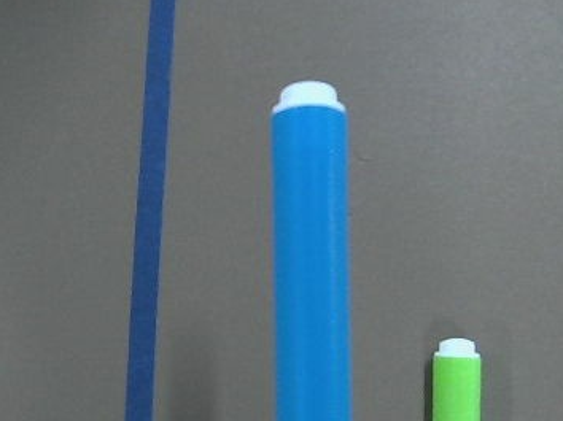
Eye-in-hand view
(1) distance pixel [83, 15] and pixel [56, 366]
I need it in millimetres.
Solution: ~139 mm.
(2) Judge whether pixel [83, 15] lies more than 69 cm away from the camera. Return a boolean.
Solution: False
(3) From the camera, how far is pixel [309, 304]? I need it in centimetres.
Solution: ~13.8 cm.
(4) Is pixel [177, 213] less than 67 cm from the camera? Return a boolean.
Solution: True
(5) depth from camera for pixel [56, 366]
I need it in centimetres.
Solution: ~26.6 cm.
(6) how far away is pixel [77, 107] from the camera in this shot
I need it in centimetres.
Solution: ~28.6 cm.
